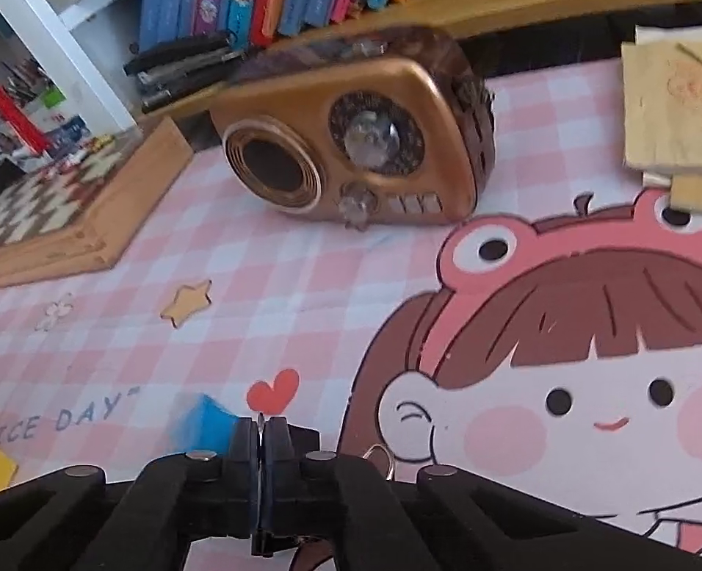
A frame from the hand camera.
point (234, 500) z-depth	90 mm
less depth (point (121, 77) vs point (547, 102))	point (547, 102)
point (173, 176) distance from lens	426 mm
